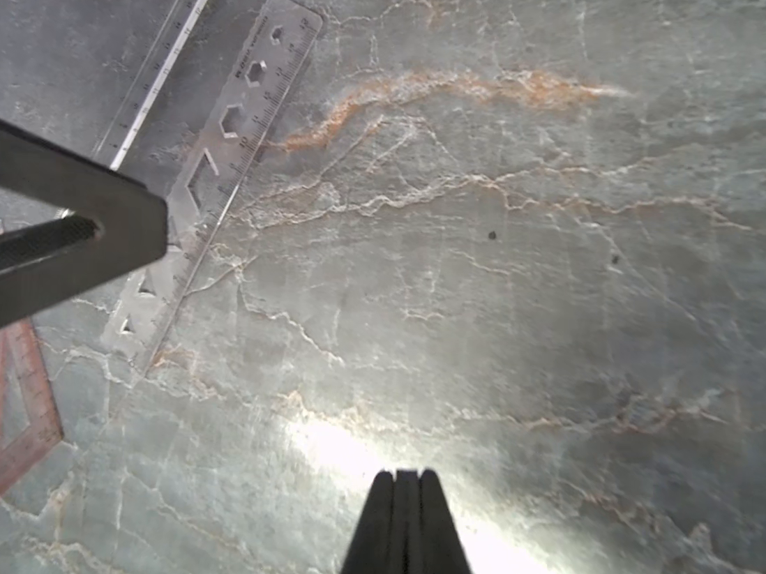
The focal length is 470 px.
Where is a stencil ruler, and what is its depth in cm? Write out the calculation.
Position in the image: (287, 26)
Edge pixels: (123, 353), (297, 4)
Apparent size = sqrt((297 - 123)^2 + (353 - 4)^2) = 390 px
Actual size ≈ 15.6 cm
Distance from the camera = focal length * actual size / apparent size = 470 * 15.6 / 390 = 18.8 cm
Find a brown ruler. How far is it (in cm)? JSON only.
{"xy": [17, 369], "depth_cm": 22.5}
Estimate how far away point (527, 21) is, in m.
0.15
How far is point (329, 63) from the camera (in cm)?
18.1
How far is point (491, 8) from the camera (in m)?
0.16
